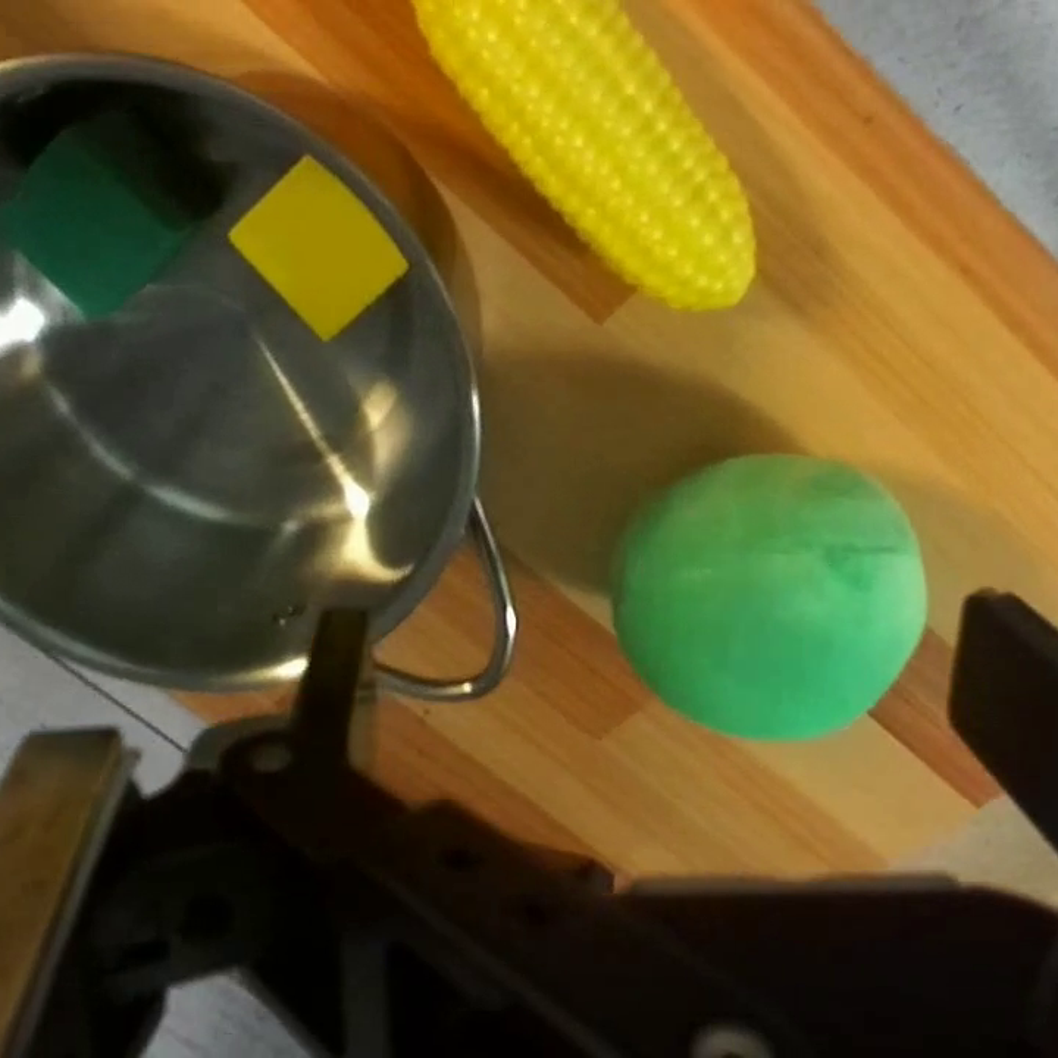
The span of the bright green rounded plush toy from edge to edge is 6 cm.
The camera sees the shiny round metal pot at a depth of 27 cm.
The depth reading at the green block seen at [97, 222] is 22 cm.
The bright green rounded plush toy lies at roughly 20 cm from the camera.
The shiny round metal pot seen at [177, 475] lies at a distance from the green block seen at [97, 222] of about 7 cm.
